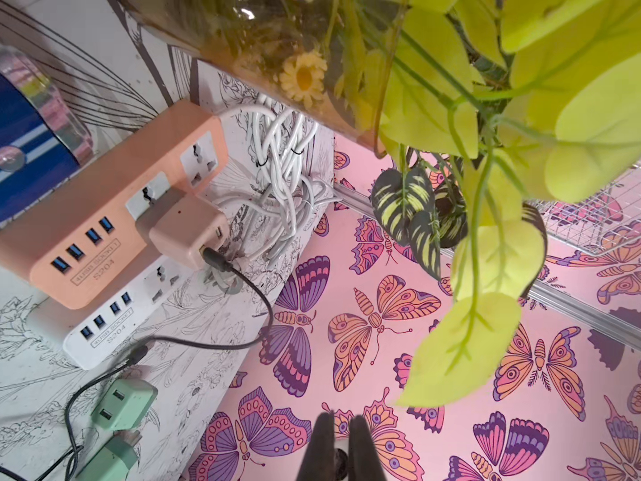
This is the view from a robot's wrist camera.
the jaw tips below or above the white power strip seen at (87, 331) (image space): below
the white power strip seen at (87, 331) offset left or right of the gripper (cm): left 17.6
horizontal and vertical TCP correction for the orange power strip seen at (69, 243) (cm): left 15.5, up 2.0
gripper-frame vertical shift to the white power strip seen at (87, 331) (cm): down 4.6
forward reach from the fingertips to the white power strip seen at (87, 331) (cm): 10.3
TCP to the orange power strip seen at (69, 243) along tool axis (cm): 9.4
